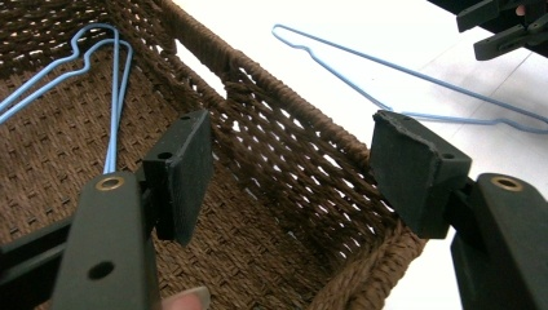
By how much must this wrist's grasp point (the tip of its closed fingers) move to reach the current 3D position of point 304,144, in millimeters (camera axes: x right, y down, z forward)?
(14, -2, 62)

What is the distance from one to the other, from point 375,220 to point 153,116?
23.0 cm

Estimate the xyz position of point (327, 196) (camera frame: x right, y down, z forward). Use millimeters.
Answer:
(33, 26, 173)

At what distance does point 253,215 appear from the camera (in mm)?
234

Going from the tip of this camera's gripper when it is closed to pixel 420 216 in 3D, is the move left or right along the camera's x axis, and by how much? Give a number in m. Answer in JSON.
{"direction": "right", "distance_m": 0.040}

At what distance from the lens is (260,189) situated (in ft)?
0.792

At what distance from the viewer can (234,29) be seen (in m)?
0.397

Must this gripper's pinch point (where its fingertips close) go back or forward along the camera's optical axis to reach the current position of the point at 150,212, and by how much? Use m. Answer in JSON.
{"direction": "back", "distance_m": 0.030}

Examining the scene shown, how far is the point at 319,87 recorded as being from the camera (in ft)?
1.143

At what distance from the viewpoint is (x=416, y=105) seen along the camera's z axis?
1.162 ft

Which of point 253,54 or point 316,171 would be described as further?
point 253,54

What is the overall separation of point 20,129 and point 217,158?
179 mm

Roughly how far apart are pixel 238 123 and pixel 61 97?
20.0cm

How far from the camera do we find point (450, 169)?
0.253 ft

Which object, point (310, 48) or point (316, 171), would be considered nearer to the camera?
point (316, 171)

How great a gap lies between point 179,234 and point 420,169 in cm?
7.5

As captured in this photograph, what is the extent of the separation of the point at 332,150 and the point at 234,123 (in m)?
0.092

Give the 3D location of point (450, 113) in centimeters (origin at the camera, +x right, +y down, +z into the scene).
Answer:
(22.4, -5.4, 35.4)

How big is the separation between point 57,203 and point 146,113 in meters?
0.111

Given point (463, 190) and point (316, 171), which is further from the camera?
point (316, 171)

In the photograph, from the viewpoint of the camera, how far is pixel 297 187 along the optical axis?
18.8cm

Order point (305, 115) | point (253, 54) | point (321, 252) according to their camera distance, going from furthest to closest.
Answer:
point (253, 54)
point (321, 252)
point (305, 115)

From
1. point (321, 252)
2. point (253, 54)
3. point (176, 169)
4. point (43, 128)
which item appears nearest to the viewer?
point (176, 169)

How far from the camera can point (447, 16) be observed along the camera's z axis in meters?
0.516

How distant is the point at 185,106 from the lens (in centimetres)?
27.4

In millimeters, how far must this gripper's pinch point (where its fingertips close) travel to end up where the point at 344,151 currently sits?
51

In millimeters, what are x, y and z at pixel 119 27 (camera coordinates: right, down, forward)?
(-174, -144, 313)
